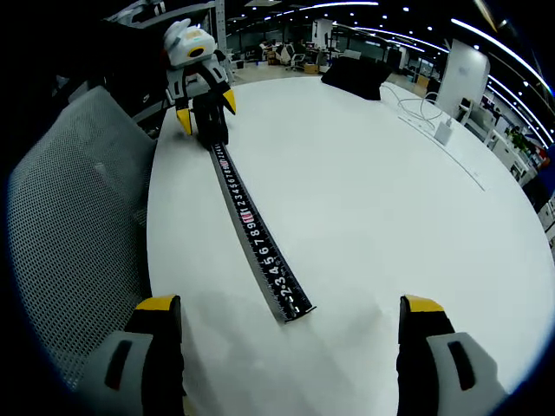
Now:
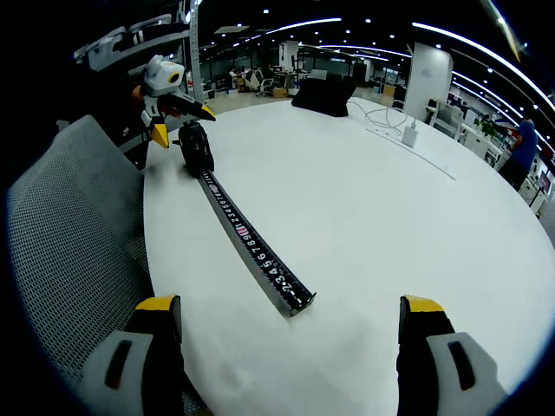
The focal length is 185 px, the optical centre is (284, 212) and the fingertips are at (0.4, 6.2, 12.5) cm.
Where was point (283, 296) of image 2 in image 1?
[279, 302]
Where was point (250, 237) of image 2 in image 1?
[254, 225]
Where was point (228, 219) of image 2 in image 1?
[234, 202]
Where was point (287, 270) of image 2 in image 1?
[289, 272]
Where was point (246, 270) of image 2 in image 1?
[246, 264]
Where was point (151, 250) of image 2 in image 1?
[151, 228]
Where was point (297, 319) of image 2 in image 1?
[292, 327]
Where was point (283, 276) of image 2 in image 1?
[284, 277]
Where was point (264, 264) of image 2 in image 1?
[266, 261]
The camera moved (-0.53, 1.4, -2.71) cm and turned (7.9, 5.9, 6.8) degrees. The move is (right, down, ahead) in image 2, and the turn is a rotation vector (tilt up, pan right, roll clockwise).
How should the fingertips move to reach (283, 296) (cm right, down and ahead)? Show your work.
Match in image 1: (279, 302)
Lens distortion: small
With the camera's turn undone = (279, 302) rotated by (-7.9, -5.9, -6.8) degrees = (272, 338)
Shift in y = 338 - 296 = 42 px
Pixels from centre = 338 - 212 = 126 px
Depth = (focal length · move down - pixels from centre · move ahead) / shift = (185 · 1.4 - 126 · (-2.71)) / 42 = (259 - (-341.46)) / 42 = 600.46 / 42 = 14.3 cm
Right of the camera ≈ -0.1 cm
Down from the camera ≈ 7.0 cm
Offset = (right, down, depth) - fingertips = (-0.1, 7.0, 14.3) - (0.4, 6.2, 12.5) = (-0.5, 0.8, 1.8) cm
Would the fingertips close on that exact spot? no
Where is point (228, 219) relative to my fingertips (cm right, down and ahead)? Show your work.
Match in image 1: (234, 202)
Lens distortion: small
With the camera's turn undone = (234, 202) rotated by (-7.9, -5.9, -6.8) degrees = (213, 235)
Shift in y = 235 - 219 = 16 px
Pixels from centre = 235 - 212 = 23 px
Depth = (focal length · move down - pixels from centre · move ahead) / shift = (185 · 1.4 - 23 · (-2.71)) / 16 = (259 - (-62.33)) / 16 = 321.33 / 16 = 20.1 cm
Right of the camera ≈ -6.3 cm
Down from the camera ≈ 0.8 cm
Offset = (right, down, depth) - fingertips = (-6.3, 0.8, 20.1) - (0.4, 6.2, 12.5) = (-6.7, -5.4, 7.6) cm
Would the fingertips close on that exact spot? no
